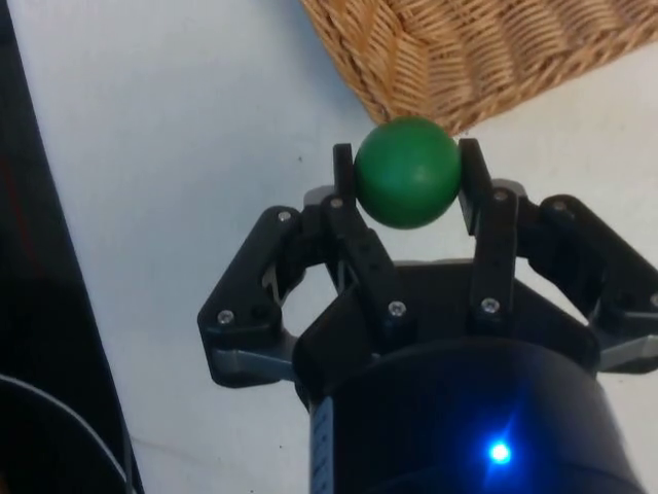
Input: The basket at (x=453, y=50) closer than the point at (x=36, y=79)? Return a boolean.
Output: True
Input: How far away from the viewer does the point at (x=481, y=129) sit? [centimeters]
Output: 41.6 centimeters.
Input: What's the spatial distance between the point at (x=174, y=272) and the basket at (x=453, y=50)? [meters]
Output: 0.279 meters.
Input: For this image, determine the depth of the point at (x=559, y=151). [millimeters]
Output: 421 millimeters.
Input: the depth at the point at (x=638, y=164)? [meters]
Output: 0.422 meters.
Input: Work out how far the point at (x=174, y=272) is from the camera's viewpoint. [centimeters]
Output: 51.0 centimeters.
